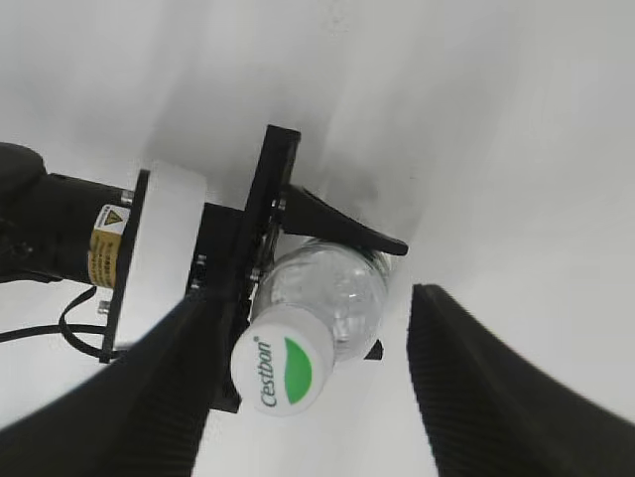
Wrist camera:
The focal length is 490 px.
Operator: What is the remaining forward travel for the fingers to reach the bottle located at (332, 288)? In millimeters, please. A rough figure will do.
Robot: 76 millimeters
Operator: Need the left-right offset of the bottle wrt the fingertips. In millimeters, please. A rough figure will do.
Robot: right 9 millimeters
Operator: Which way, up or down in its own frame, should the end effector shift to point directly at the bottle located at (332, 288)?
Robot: down
